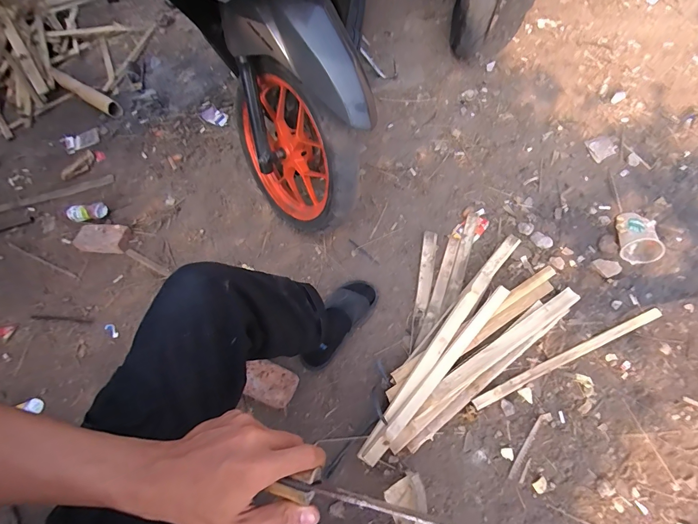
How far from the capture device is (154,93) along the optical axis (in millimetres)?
1499

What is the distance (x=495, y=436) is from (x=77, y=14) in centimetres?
278.4

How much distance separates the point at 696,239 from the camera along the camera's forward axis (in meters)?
1.003

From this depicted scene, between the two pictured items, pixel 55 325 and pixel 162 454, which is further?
pixel 55 325

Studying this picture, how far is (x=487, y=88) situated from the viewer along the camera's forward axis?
4.643ft

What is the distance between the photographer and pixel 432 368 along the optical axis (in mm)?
831

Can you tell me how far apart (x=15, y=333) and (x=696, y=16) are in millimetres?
2878

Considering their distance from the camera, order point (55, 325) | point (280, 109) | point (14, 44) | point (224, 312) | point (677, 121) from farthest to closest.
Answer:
point (14, 44) > point (677, 121) > point (55, 325) > point (280, 109) > point (224, 312)

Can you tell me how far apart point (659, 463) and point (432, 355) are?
505 mm

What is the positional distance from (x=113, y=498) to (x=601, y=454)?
89.6 cm

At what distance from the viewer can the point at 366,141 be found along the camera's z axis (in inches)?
52.35

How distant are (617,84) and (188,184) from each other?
1.654 m

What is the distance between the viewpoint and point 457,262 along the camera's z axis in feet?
3.318

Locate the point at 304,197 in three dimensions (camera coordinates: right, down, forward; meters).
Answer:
(-0.150, -0.219, 1.212)

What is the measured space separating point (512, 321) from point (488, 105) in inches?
34.63

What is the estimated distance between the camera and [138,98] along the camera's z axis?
5.011ft

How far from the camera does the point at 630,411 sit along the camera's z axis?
79.2cm

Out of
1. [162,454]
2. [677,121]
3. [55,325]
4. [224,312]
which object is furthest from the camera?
[677,121]

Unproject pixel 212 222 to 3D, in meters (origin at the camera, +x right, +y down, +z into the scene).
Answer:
(-0.448, -0.130, 1.172)

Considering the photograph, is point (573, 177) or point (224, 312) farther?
point (573, 177)

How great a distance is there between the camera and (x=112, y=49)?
1746mm

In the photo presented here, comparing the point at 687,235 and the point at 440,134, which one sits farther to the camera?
the point at 440,134

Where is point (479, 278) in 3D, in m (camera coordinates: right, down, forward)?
(0.335, 0.043, 0.917)
